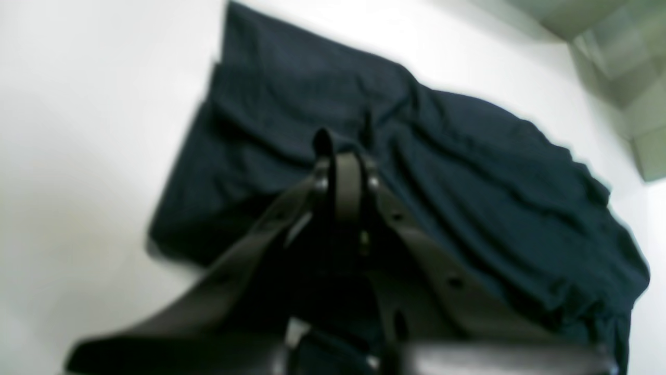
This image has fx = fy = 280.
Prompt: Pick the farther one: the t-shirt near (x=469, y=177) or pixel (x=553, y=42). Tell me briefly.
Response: Probably pixel (x=553, y=42).

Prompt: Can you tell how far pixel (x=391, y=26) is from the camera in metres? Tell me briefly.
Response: Depth: 0.372 meters.

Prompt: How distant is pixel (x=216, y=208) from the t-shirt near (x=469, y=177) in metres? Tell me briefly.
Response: approx 0.272 meters

